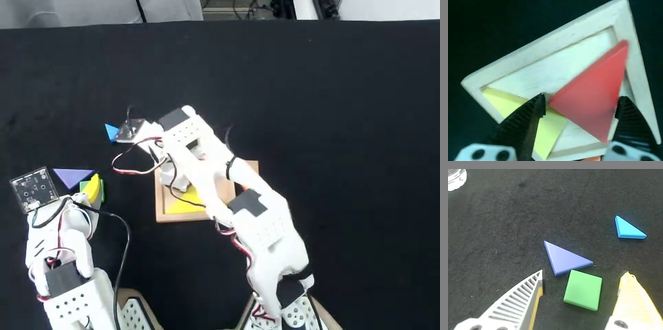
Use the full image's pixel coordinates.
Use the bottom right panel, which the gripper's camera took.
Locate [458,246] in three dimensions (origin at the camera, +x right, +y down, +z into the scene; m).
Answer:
(-0.122, -0.004, 0.196)

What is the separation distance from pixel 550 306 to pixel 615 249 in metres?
0.11

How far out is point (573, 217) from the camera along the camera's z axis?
226mm

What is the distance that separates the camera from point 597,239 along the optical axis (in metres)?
0.21

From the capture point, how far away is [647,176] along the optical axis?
27.7 cm

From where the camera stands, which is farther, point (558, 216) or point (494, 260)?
point (558, 216)

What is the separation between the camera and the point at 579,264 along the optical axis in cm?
18.0

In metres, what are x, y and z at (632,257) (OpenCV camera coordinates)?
(0.094, 0.010, 0.197)

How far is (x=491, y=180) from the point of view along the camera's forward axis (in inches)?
10.24

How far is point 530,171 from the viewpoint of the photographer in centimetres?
27.4

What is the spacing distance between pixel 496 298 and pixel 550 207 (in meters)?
0.14

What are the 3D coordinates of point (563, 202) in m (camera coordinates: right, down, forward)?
(0.013, -0.073, 0.240)

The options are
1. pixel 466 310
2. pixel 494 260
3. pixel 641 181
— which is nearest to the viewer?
pixel 466 310

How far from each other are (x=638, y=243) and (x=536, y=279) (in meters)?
0.15

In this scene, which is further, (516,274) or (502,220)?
(502,220)

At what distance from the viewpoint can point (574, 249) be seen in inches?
7.86

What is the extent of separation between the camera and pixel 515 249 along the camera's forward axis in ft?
0.64

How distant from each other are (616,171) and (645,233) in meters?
0.14

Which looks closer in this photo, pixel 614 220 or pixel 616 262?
pixel 616 262

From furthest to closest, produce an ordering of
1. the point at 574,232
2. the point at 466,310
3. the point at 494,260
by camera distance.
the point at 574,232 > the point at 494,260 > the point at 466,310

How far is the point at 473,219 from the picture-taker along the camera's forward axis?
0.22 m

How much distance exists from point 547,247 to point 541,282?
0.245ft

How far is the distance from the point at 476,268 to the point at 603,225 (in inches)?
6.77
